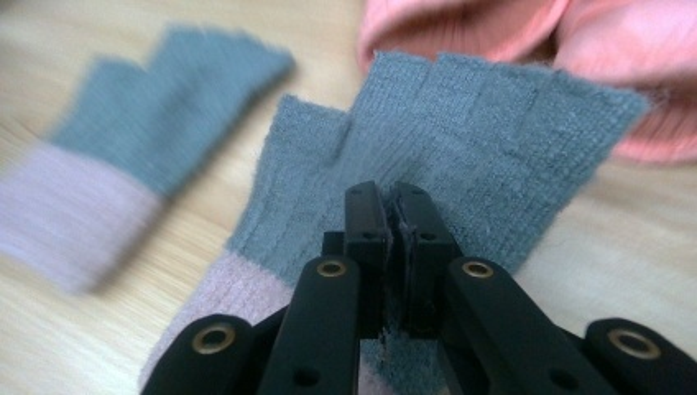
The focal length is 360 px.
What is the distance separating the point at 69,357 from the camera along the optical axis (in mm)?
142

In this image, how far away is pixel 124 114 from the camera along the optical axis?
0.184 metres

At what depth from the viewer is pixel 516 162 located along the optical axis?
9.8 centimetres

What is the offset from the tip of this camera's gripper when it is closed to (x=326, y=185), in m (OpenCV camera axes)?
(-0.017, -0.011, 0.025)

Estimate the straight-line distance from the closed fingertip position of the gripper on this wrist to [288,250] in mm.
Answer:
37

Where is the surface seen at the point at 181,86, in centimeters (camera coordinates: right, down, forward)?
(-8.8, -5.9, 18.9)

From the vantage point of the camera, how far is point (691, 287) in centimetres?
12.9

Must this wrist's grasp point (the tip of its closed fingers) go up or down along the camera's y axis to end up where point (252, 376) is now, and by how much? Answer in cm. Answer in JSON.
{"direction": "down", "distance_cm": 2.1}

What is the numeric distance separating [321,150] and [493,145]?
0.069 meters

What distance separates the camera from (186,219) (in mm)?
165

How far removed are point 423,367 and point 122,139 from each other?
171mm

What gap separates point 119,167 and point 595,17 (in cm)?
20.9

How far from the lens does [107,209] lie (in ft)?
0.501

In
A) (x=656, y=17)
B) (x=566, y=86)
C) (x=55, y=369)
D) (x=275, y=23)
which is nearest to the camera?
(x=566, y=86)

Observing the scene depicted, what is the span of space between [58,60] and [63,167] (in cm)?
11.3

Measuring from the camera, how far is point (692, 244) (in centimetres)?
13.6

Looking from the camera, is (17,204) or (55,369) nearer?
(55,369)

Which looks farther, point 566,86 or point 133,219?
point 133,219

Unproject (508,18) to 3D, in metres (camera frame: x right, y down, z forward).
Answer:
(0.074, -0.081, 0.162)

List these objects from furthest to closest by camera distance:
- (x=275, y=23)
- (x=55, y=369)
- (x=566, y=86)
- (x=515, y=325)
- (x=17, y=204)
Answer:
(x=275, y=23) → (x=17, y=204) → (x=55, y=369) → (x=566, y=86) → (x=515, y=325)

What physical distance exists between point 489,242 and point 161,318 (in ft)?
0.424

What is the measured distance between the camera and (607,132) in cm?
8.7

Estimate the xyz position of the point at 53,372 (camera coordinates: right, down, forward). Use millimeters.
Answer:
(-116, 69, 140)

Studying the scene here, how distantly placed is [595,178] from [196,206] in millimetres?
179

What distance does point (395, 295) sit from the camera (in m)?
0.088

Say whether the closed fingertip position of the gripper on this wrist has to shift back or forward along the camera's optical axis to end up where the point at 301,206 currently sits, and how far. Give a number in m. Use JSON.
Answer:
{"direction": "forward", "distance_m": 0.024}

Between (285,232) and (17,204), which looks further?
(17,204)
